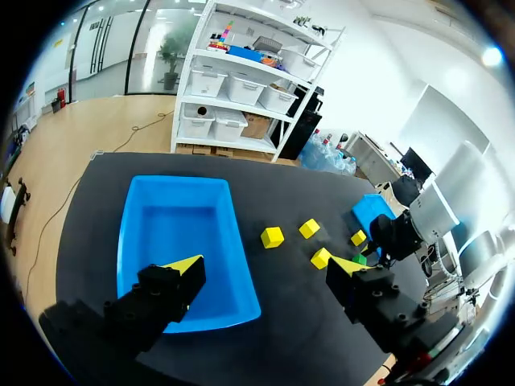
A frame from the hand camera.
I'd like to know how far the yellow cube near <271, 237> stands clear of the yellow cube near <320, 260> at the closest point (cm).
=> 7.8
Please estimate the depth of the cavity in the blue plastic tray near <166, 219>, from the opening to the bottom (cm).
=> 6.6
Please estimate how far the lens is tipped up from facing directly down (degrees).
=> 48
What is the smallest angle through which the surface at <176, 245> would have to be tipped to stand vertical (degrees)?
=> 90
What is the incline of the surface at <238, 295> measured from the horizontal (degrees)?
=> 84
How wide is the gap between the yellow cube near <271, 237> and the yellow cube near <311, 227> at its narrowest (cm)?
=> 7.1
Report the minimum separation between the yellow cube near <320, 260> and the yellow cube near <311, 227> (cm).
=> 4.0
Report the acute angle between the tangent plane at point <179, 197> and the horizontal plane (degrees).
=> 87
